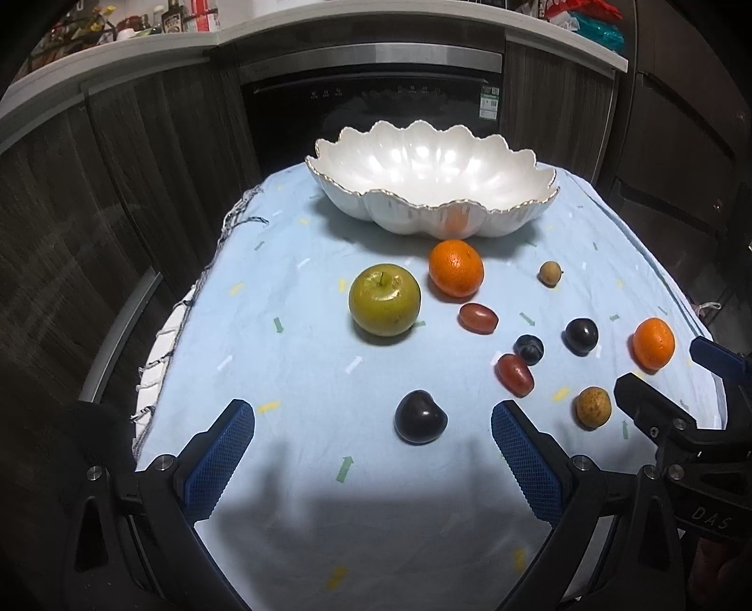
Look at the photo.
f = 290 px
Q1. If a detector's box for the green fruit near (385, 295) landed squarely on the small brown fruit near (593, 402), is the box displaced to the left or right of where it belongs? Format: JSON
A1. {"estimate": "right"}

Q2. If the gripper is at the image centre, which way, left or right, must it move in the image to reach the small brown fruit near (593, 402)? Format: JSON
A2. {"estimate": "right"}

